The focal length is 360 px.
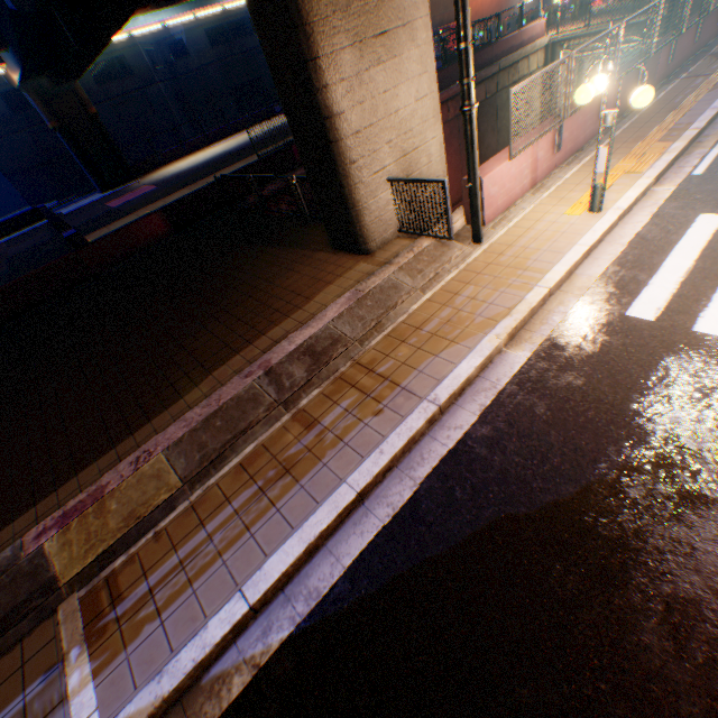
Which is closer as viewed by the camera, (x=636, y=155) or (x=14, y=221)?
(x=636, y=155)

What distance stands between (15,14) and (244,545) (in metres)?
21.7

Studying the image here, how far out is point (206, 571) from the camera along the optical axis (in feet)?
12.7

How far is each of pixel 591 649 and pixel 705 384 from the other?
3.16 meters

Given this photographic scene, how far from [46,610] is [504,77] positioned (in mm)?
29729

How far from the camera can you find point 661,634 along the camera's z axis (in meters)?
2.74

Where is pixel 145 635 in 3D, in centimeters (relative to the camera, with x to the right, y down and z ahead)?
(-212, 275, 357)

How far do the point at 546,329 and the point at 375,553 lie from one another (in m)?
3.94

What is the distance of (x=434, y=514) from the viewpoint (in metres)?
3.85

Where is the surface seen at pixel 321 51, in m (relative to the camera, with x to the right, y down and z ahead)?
(-0.59, -4.84, 5.64)

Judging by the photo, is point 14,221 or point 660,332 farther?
point 14,221

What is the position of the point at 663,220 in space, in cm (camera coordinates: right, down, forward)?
(551, -251, 649)

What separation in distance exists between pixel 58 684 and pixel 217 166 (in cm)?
2528

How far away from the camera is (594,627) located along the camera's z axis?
9.42ft

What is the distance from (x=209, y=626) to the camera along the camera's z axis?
346 centimetres

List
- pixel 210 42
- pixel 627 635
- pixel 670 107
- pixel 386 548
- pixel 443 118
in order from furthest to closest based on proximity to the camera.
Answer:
pixel 210 42, pixel 443 118, pixel 670 107, pixel 386 548, pixel 627 635

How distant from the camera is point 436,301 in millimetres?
6258

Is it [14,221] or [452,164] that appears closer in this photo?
[452,164]

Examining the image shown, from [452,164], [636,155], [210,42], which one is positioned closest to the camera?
[636,155]

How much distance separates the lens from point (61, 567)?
4.29 metres

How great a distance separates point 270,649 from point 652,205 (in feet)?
30.5

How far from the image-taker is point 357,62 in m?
6.05

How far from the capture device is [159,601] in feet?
12.4
